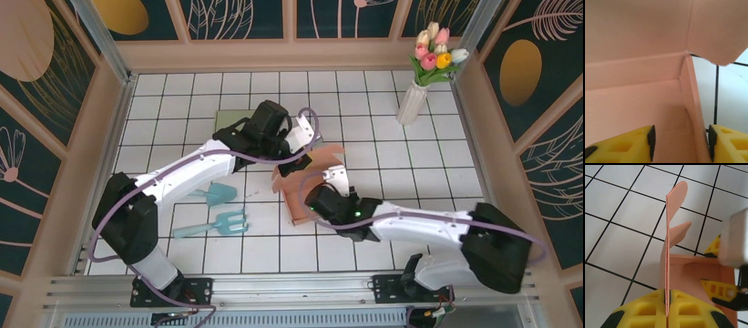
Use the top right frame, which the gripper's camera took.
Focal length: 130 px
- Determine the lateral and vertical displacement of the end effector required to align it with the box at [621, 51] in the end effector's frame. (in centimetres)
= left 4.6, then up 4.9
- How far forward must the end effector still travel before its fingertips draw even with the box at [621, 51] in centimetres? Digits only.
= 3.3
